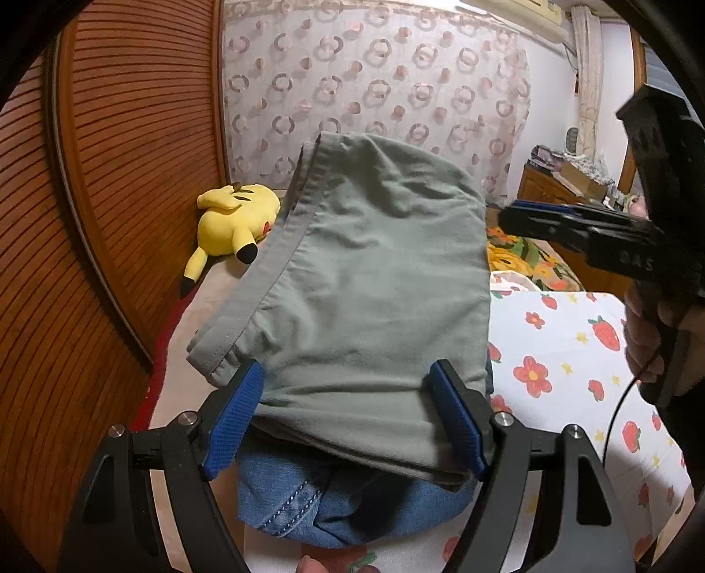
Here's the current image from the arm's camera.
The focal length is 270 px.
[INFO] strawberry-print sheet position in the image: column 573, row 352
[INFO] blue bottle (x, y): not found
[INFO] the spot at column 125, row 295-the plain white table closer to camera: plain white table not visible
